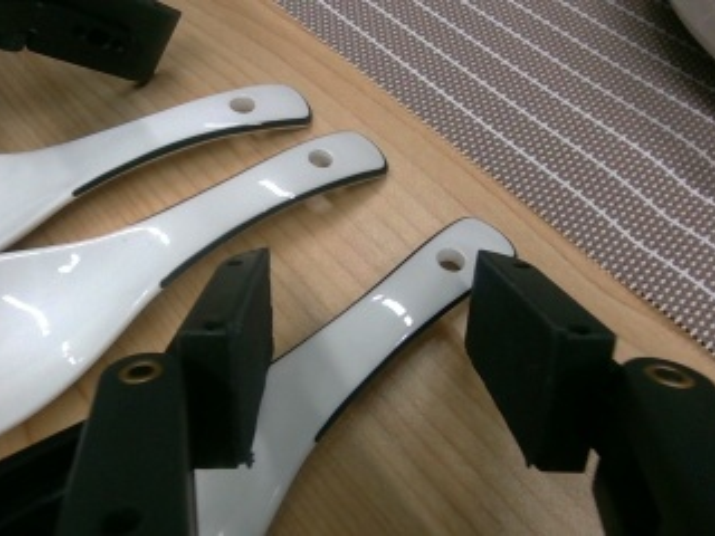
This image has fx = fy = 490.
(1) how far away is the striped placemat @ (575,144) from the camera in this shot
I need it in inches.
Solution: 5.7 inches
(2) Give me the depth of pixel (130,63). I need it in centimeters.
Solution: 13.8 centimeters
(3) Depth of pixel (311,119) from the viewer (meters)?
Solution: 0.145 meters
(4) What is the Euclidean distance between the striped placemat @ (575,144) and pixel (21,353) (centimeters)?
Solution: 15.2 centimeters
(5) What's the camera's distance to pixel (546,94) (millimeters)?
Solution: 153 millimeters
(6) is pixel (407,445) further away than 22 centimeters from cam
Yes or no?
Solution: No
